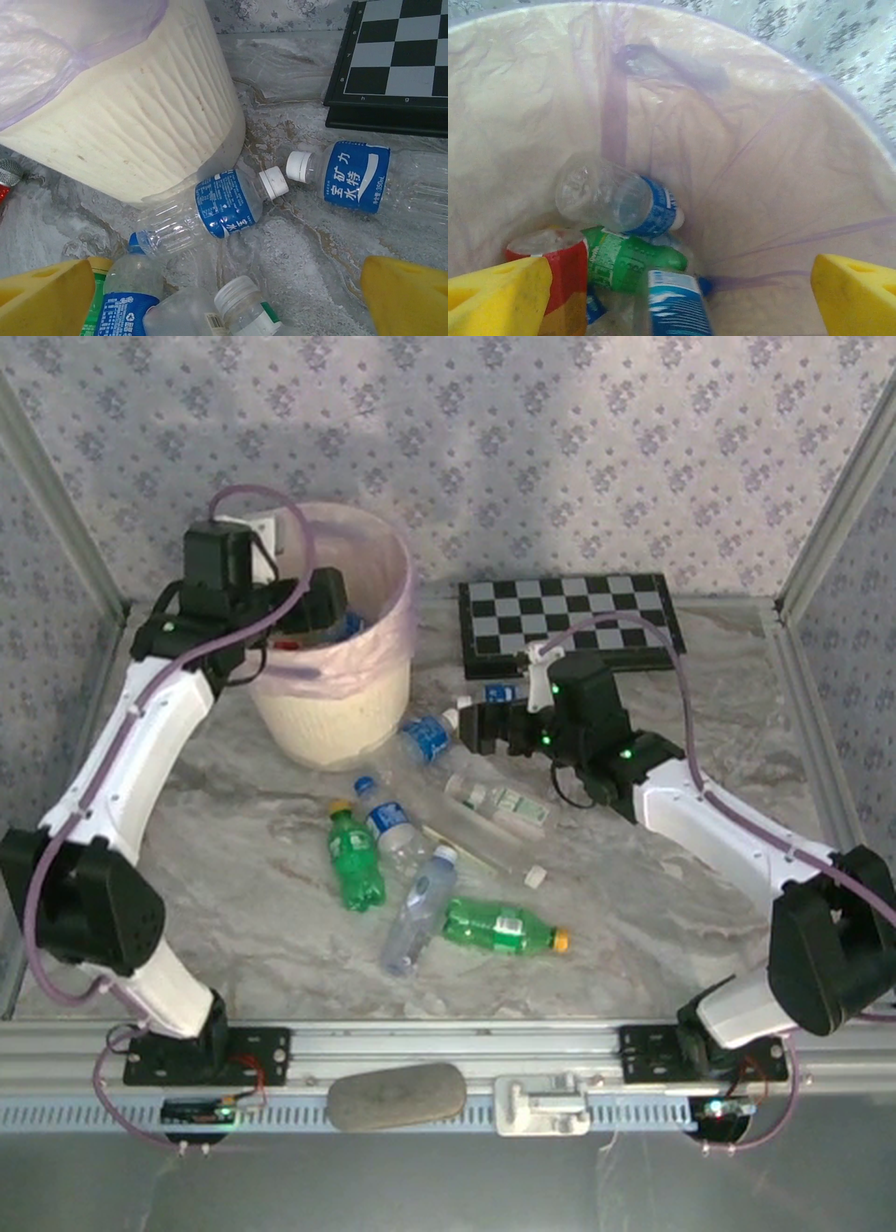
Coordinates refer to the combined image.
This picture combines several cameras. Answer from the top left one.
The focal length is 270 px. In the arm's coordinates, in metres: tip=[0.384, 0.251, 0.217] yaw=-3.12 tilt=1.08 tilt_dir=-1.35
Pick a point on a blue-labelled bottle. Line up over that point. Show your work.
Blue-labelled bottle: at (210, 213)
Spot straight below the gripper: (303, 321)
Gap right in the picture ≈ -0.065 m
Gap up in the picture ≈ 0.090 m
Picture right, in the arm's axes = (cos(yaw), sin(yaw)) = (cos(-3.12), sin(-3.12)) = (-1.000, -0.022)
Picture up, in the arm's axes = (-sin(yaw), cos(yaw)) = (0.022, -1.000)
Move = gap right * picture right + gap up * picture up = -0.065 * (-1.000, -0.022) + 0.090 * (0.022, -1.000) = (0.067, -0.089) m
Target = tip + move = (0.384, 0.251) + (0.067, -0.089) = (0.451, 0.162) m
Distance to move = sqrt(0.067^2 + (-0.089)^2) = 0.111 m
Lined up already (within 0.02 m)? 0.111 >= 0.02, so no
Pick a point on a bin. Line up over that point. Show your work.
Bin: at (126, 132)
Spot straight below the gripper: (303, 321)
Gap right in the picture ≈ -0.097 m
Gap up in the picture ≈ 0.124 m
Picture right, in the arm's axes = (cos(yaw), sin(yaw)) = (cos(-3.12), sin(-3.12)) = (-1.000, -0.022)
Picture up, in the arm's axes = (-sin(yaw), cos(yaw)) = (0.022, -1.000)
Move = gap right * picture right + gap up * picture up = -0.097 * (-1.000, -0.022) + 0.124 * (0.022, -1.000) = (0.100, -0.122) m
Target = tip + move = (0.384, 0.251) + (0.100, -0.122) = (0.484, 0.129) m
Distance to move = sqrt(0.100^2 + (-0.122)^2) = 0.158 m
Lined up already (within 0.02 m)? 0.158 >= 0.02, so no
